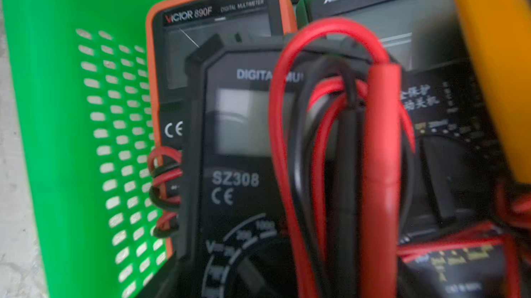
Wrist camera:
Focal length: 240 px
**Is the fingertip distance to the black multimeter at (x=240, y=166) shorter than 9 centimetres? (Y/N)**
Y

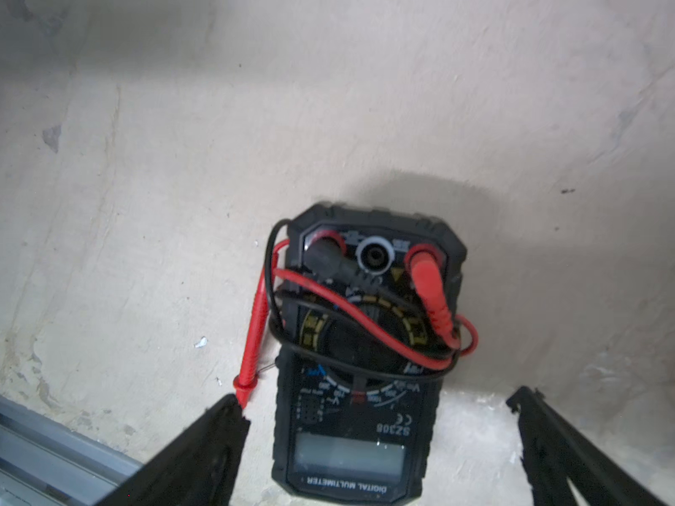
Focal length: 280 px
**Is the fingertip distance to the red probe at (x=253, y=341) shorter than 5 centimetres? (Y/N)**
N

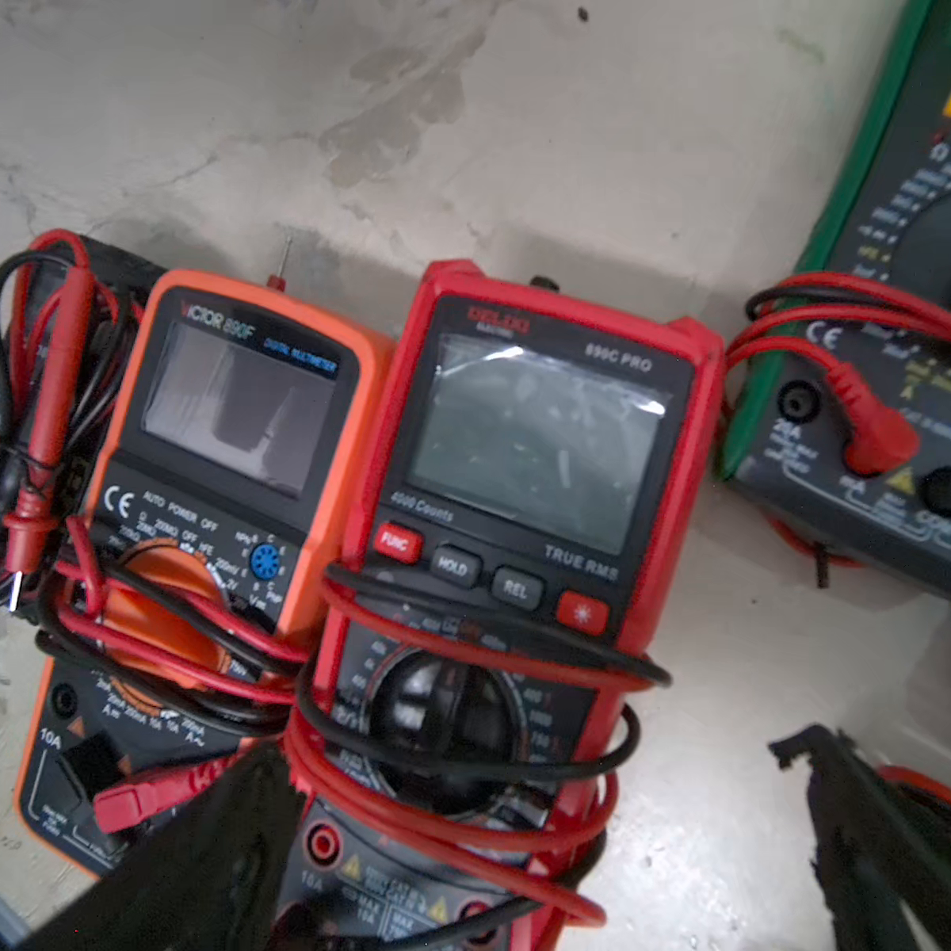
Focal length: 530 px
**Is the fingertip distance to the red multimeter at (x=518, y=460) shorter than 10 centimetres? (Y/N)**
Y

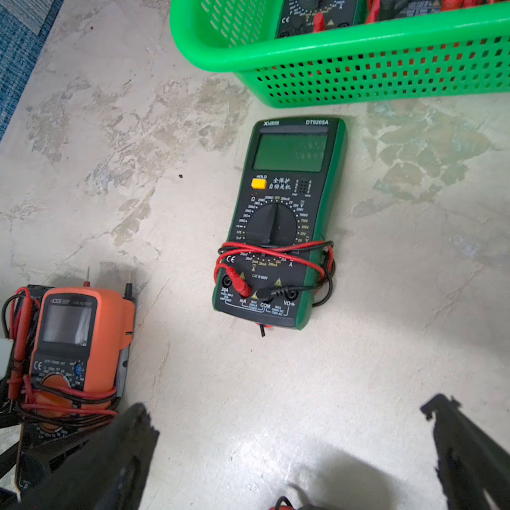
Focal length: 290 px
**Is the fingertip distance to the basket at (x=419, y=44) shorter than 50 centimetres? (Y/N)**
Y

